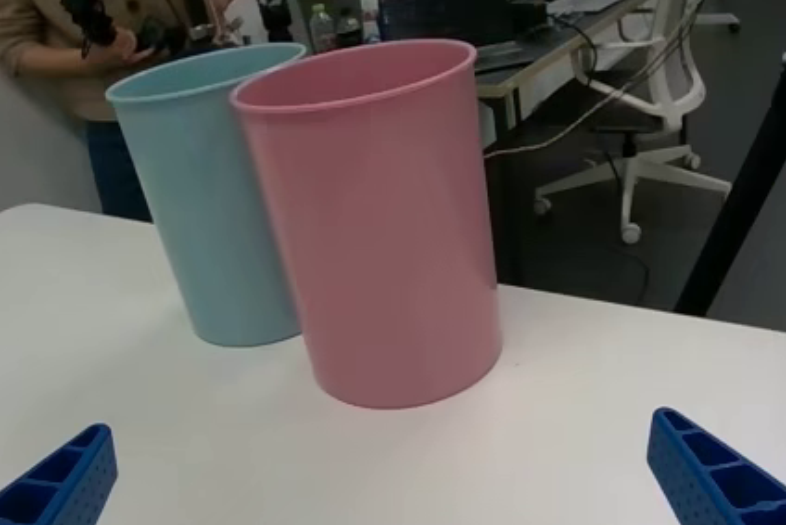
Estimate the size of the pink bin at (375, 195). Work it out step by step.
True size: about 26.7 cm
Edge pixels: (350, 50), (385, 407)
Apparent size = sqrt((385 - 350)^2 + (407 - 50)^2) = 359 px
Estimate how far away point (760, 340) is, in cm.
49.6
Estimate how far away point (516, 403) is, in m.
0.482
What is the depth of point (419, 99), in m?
0.419
